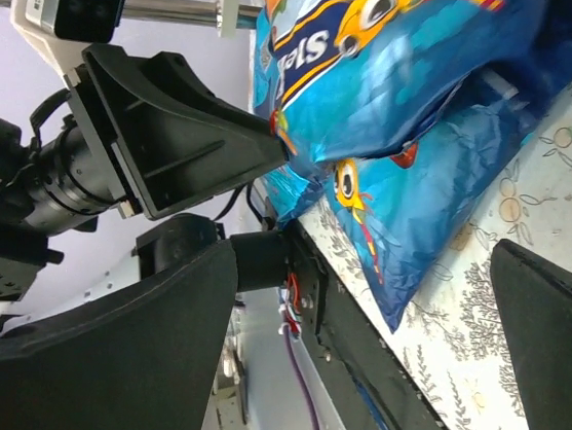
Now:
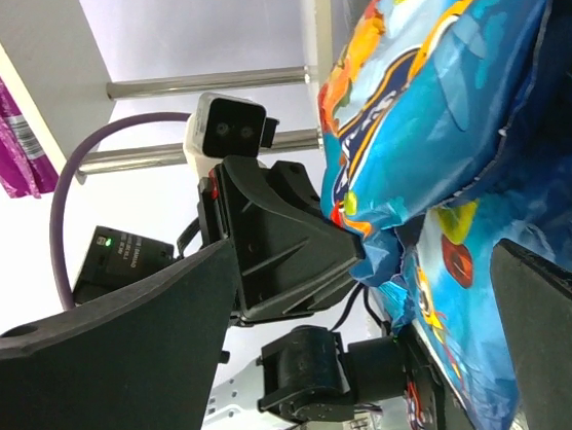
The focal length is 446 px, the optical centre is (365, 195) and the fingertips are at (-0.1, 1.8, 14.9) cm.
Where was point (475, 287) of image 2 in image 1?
[415, 167]
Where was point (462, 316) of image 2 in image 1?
[393, 195]
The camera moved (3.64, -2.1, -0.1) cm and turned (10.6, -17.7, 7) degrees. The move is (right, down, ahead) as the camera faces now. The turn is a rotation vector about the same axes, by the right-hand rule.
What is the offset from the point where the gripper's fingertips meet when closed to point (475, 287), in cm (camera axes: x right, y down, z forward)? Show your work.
Match in image 1: (415, 167)
Lens distortion: small
With the camera's turn undone = (415, 167) rotated by (-10.6, 17.7, -7) degrees = (566, 236)
Shift in x = 566 - 475 = 91 px
Pixels from centre = 566 - 365 = 201 px
Depth = (focal length * move right - pixels from centre * move ahead) / shift = (446 * 3.64 - 201 * (-0.1)) / 91 = (1623.44 - (-20.1)) / 91 = 1643.54 / 91 = 18.1 cm
Right of the camera = (x - centre x) * depth / focal length = (475 - 365) * 18.1 / 446 = 4.5 cm
Down from the camera = (y - centre y) * depth / focal length = (287 - 195) * 18.1 / 446 = 3.7 cm
Offset = (right, down, depth) - fingertips = (4.5, 3.7, 18.1) - (-0.1, 1.8, 14.9) = (4.6, 1.9, 3.2) cm
Between the fingers? no
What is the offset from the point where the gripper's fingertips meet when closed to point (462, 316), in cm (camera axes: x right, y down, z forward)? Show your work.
Match in image 1: (393, 195)
Lens distortion: small
With the camera's turn undone = (393, 195) rotated by (-10.6, 17.7, -7) degrees = (546, 269)
Shift in x = 546 - 462 = 84 px
Pixels from centre = 546 - 365 = 181 px
Depth = (focal length * move right - pixels from centre * move ahead) / shift = (446 * 3.64 - 181 * (-0.1)) / 84 = (1623.44 - (-18.1)) / 84 = 1641.54 / 84 = 19.5 cm
Right of the camera = (x - centre x) * depth / focal length = (462 - 365) * 19.5 / 446 = 4.2 cm
Down from the camera = (y - centre y) * depth / focal length = (316 - 195) * 19.5 / 446 = 5.3 cm
Offset = (right, down, depth) - fingertips = (4.2, 5.3, 19.5) - (-0.1, 1.8, 14.9) = (4.3, 3.5, 4.6) cm
Between the fingers? no
